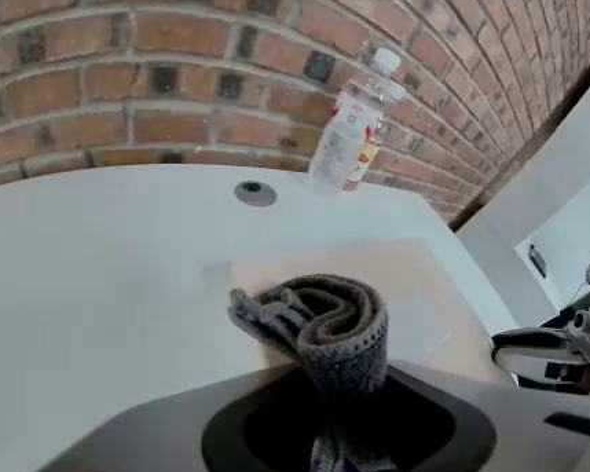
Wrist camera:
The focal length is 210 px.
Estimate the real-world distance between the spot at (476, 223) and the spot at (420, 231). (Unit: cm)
69.5
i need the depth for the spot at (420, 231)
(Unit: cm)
38.4
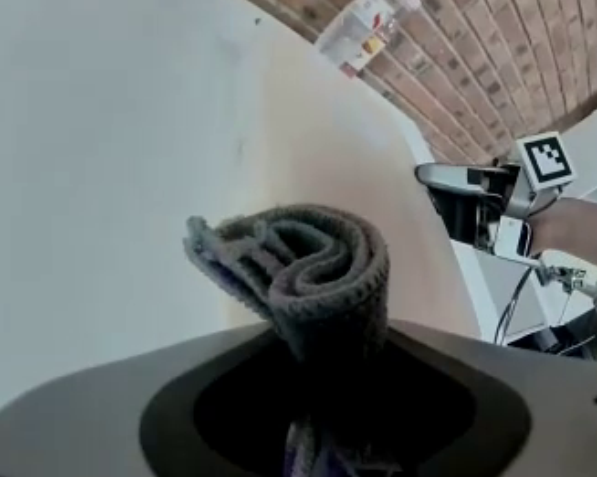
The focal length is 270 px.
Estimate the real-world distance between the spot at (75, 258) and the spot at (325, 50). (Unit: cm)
47.1
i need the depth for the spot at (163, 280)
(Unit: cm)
16.4
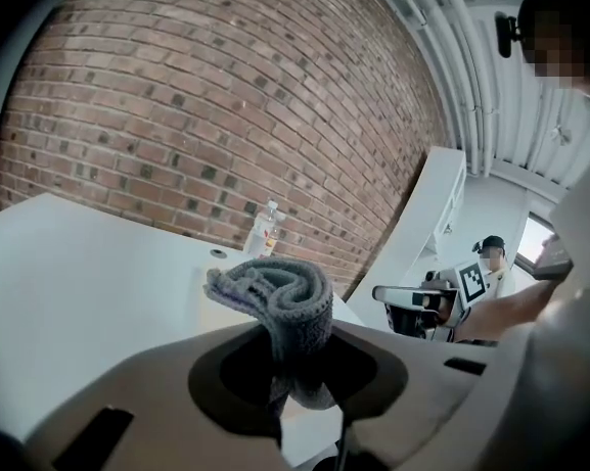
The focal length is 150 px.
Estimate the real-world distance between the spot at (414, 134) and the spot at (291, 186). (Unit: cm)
102.6
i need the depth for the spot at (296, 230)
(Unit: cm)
70.8
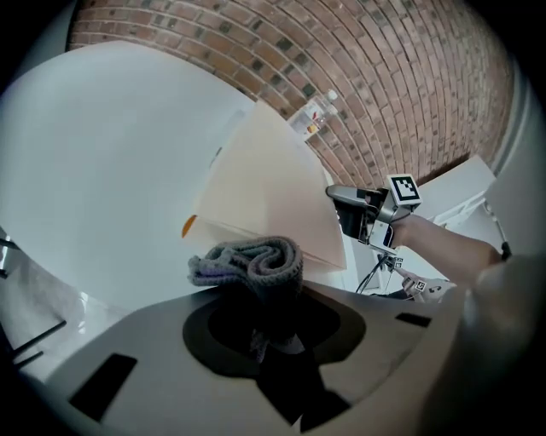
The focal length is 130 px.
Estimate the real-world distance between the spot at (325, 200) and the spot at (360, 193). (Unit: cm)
7.0
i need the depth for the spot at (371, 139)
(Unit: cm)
48.8
